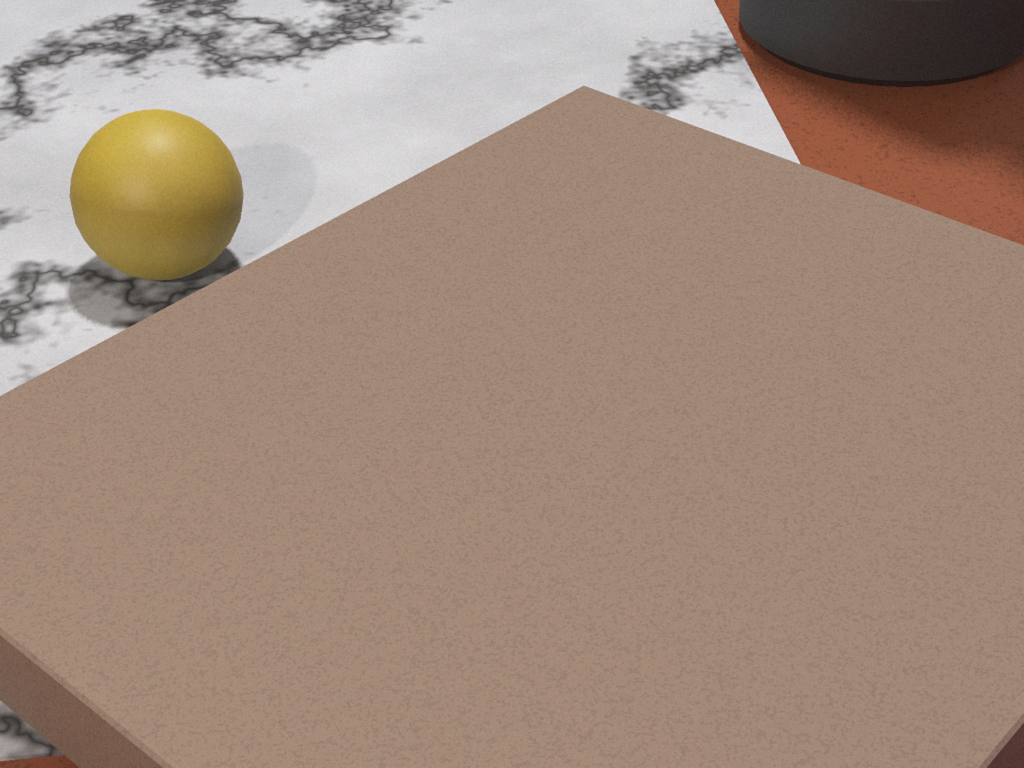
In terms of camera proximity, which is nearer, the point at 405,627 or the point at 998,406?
the point at 405,627

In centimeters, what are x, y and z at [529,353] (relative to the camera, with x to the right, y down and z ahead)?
(0.4, -0.7, 36.1)

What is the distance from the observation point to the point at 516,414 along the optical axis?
34.3 cm

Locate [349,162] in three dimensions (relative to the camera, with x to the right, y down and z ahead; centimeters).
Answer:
(-4.9, -6.7, 48.6)

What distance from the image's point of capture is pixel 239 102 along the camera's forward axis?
1.707 feet

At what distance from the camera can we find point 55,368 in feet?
1.179

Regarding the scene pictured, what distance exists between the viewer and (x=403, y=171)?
481 mm

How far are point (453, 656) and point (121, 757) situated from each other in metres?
0.060

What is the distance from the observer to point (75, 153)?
494mm

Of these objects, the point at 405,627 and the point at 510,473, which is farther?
the point at 510,473

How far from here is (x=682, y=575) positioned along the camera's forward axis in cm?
30.2

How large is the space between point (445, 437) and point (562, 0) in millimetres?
290

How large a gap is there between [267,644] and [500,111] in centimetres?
26.3

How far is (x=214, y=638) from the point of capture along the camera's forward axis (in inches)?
11.43

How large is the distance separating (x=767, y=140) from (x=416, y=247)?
5.69 inches

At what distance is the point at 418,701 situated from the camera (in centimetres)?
27.7

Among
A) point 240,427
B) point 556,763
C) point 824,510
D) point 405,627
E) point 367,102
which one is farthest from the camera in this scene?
point 367,102

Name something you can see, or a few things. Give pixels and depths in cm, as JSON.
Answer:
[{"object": "ball", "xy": [156, 194], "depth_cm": 40.4}]
